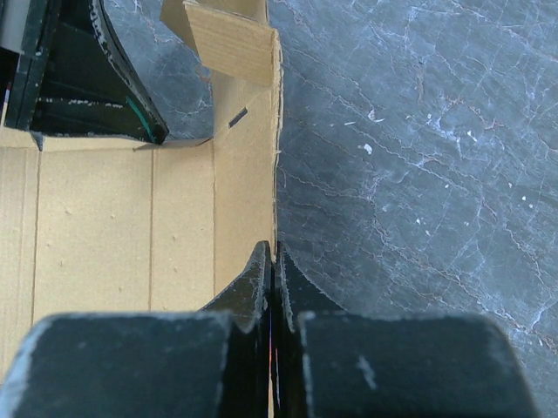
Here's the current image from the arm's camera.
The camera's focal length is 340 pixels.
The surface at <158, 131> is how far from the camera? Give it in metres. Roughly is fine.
about 0.22 metres
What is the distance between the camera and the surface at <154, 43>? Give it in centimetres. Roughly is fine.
about 26 centimetres
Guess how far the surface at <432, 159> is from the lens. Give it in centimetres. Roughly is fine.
about 25 centimetres
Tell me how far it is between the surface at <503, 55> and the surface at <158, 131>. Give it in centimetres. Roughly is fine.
about 26 centimetres
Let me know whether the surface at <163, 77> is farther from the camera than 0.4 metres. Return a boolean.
false
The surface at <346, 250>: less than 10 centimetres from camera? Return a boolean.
false
